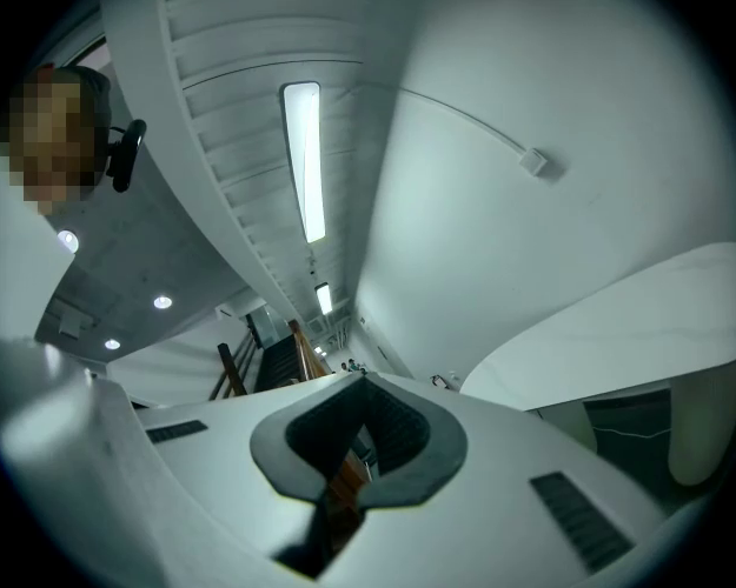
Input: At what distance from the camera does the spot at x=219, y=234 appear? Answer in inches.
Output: 40.3 in
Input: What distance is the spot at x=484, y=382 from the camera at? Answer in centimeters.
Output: 67.3 cm
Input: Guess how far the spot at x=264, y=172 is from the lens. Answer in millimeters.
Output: 1059 mm
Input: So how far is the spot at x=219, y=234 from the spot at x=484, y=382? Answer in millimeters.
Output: 1829 mm
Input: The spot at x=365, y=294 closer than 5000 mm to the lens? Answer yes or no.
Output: yes
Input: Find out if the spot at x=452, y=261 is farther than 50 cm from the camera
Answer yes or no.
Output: yes
